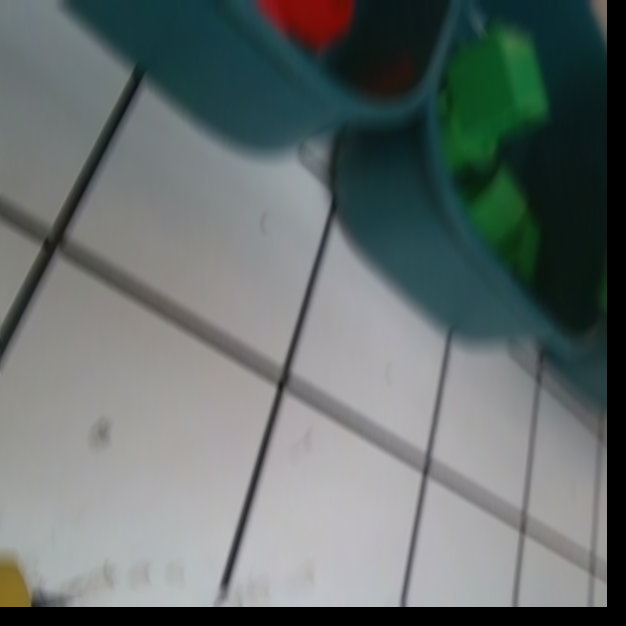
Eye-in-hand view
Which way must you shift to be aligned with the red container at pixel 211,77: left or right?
Left
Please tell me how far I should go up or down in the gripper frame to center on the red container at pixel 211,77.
0.071 m up
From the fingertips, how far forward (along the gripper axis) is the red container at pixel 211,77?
0.148 m
